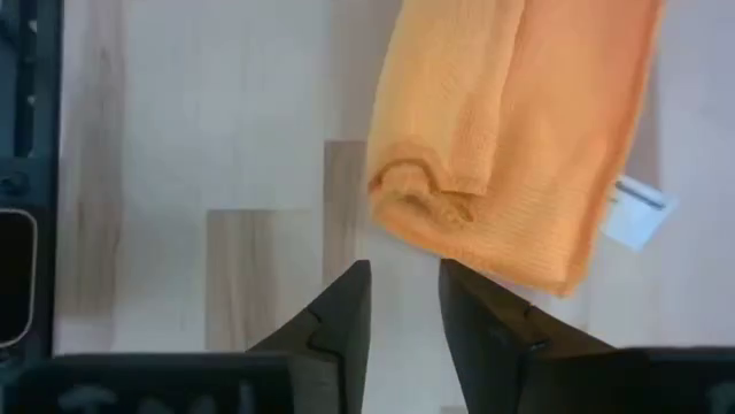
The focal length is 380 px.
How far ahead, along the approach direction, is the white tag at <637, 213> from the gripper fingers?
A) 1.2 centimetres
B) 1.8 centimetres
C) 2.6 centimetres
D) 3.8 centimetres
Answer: D) 3.8 centimetres
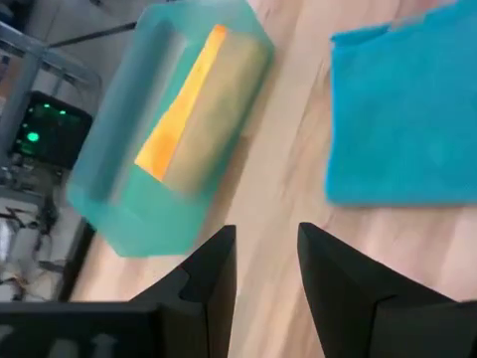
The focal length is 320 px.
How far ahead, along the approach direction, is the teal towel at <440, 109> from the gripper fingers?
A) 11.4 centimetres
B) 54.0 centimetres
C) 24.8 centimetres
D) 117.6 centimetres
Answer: A) 11.4 centimetres
